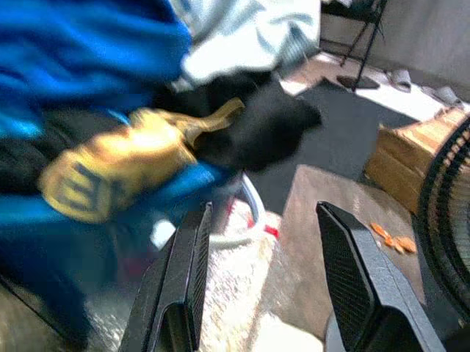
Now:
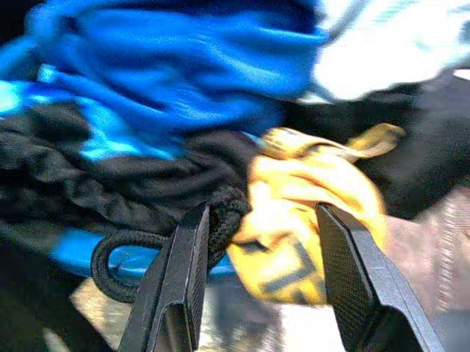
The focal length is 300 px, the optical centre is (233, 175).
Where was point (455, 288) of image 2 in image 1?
hidden
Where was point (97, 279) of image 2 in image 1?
out of view
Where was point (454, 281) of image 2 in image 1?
hidden
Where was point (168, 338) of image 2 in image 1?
on the gripper
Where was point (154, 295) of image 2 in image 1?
on the gripper
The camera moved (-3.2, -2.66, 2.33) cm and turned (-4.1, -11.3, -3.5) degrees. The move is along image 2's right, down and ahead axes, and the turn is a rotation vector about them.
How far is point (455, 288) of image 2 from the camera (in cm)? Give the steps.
Same point in image 1: hidden, so can't triangulate
Depth by eye ~ 69.9 cm
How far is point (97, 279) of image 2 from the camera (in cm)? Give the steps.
Same point in image 1: out of view, so can't triangulate
Depth by eye ~ 11.3 cm
